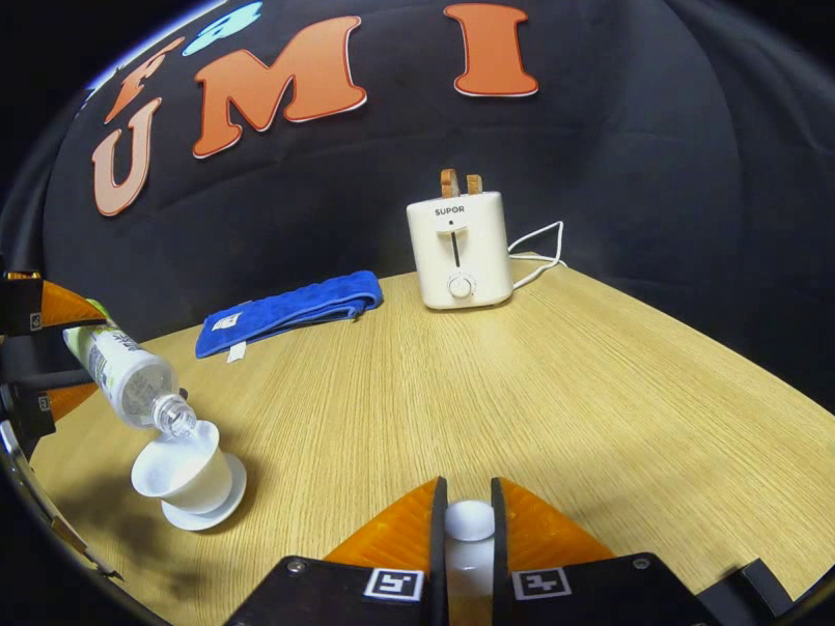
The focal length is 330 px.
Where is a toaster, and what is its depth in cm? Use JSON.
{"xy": [462, 249], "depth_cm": 40.9}
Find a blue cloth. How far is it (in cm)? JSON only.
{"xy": [286, 310], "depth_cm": 49.8}
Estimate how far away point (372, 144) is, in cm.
50.9
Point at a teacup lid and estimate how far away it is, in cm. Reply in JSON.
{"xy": [468, 523], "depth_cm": 11.0}
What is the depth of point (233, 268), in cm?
57.1
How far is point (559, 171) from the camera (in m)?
0.614
